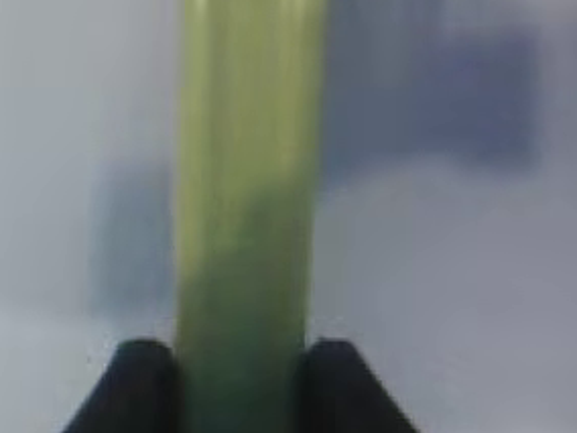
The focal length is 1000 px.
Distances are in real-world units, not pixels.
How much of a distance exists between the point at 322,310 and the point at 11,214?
4.5cm

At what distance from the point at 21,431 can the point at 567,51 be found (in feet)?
0.30

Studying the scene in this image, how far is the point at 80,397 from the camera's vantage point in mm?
144

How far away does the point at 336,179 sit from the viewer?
0.451ft

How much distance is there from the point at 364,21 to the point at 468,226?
3.2 cm

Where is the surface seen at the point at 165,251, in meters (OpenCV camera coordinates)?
(-0.017, 0.005, 0.139)

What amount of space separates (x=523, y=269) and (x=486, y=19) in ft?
0.12

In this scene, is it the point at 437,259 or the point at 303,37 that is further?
the point at 437,259

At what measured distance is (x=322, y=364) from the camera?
0.11 meters

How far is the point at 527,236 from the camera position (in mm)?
141

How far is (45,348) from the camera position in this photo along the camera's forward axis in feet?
0.47

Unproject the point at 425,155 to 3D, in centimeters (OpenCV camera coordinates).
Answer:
(1.9, -0.8, 13.7)

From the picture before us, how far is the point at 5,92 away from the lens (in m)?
0.13

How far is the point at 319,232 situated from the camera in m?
0.14

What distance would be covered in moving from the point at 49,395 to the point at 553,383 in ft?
0.23

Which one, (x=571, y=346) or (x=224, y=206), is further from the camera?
(x=571, y=346)

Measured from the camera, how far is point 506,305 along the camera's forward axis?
14.3 cm

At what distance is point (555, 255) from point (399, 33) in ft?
0.12

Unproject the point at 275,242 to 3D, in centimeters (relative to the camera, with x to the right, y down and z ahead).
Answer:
(-0.1, 0.3, 10.5)

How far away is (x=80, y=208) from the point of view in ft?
0.45
